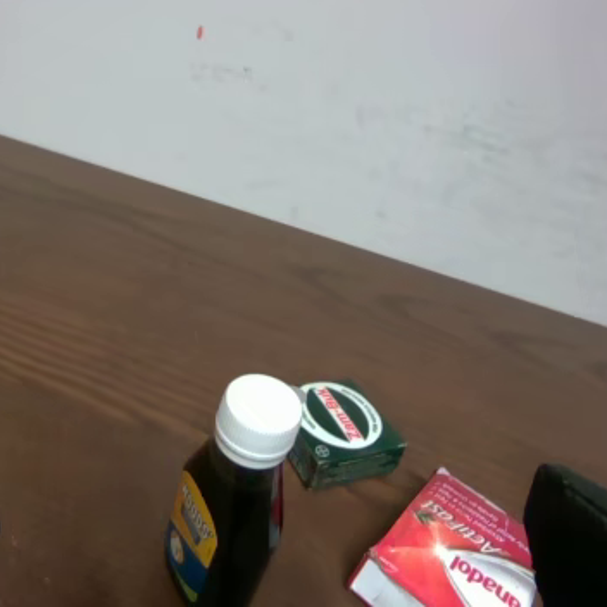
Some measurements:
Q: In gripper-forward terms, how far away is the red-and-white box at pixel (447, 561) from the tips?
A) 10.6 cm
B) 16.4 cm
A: A
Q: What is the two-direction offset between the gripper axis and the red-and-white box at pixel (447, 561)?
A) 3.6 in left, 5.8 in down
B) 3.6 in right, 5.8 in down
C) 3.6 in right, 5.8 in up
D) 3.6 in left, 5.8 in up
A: B
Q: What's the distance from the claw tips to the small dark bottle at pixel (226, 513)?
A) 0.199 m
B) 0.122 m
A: B
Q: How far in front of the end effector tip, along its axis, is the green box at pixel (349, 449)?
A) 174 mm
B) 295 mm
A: A
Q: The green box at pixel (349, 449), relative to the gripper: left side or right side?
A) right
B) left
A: A
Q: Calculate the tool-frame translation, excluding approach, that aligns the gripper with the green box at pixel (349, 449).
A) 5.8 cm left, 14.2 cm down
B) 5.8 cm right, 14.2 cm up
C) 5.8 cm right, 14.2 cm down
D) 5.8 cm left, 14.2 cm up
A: C
